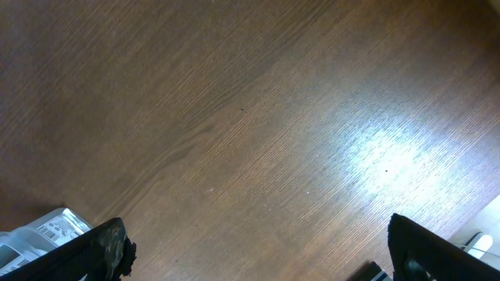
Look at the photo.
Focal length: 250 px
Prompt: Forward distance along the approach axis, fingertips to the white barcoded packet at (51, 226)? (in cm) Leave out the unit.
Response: 15.3

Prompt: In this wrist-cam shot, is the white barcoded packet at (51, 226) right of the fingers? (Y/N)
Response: N.

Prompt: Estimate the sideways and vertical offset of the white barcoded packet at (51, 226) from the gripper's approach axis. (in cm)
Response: left: 23.3; down: 14.5

